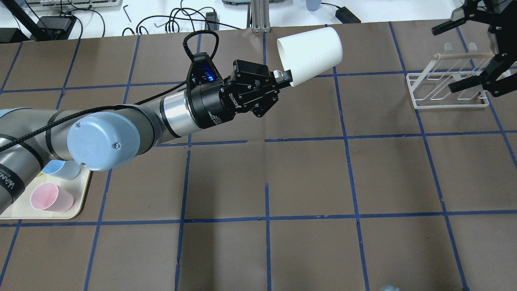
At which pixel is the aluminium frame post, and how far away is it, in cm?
(260, 9), 97.1 cm
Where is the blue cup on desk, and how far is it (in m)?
(312, 5), 1.180 m
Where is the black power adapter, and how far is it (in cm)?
(345, 16), 115.2 cm
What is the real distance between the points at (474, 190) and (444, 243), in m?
0.184
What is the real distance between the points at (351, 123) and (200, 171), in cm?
49.6
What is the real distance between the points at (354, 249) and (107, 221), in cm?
68.8
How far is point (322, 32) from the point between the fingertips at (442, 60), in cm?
18.1
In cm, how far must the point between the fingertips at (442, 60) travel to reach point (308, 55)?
19.7
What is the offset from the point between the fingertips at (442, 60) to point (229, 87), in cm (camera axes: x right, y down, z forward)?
-31.5, 3.2, 3.8
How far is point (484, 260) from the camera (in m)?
0.718
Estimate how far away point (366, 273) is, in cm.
71.7
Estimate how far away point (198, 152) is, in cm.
87.8
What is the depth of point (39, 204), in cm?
78.0
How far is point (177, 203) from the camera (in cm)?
81.7
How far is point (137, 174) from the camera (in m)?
0.862
